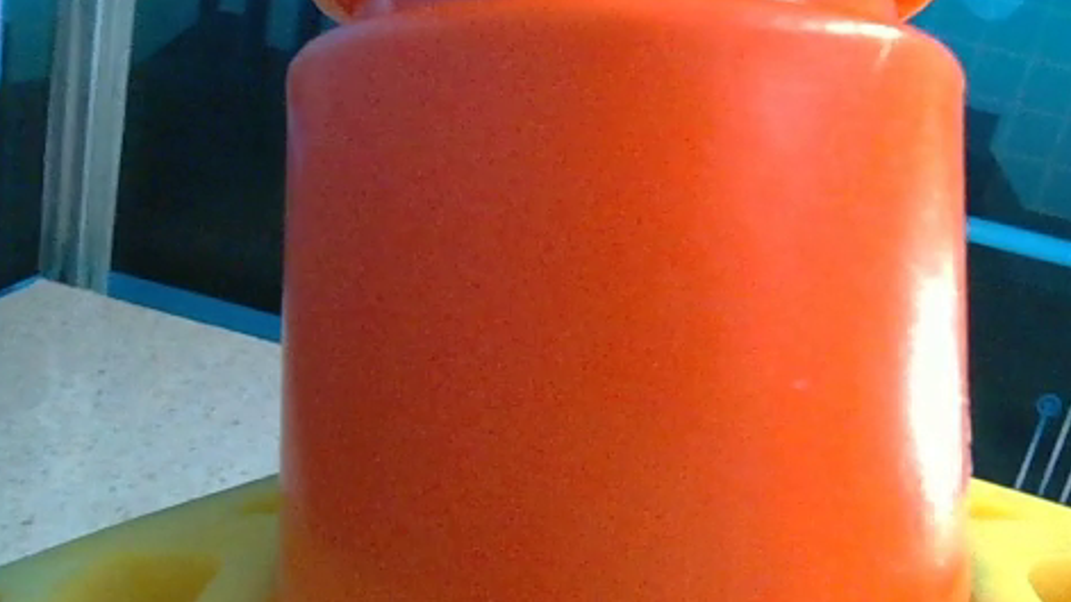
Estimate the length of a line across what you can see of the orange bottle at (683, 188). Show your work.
Physical size ≈ 4.5 cm
Edges: (287, 188), (962, 188)
Size in the image = 962 - 287 = 675 px
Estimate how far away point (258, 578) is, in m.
0.062
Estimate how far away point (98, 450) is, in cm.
51.5
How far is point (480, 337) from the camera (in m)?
0.049
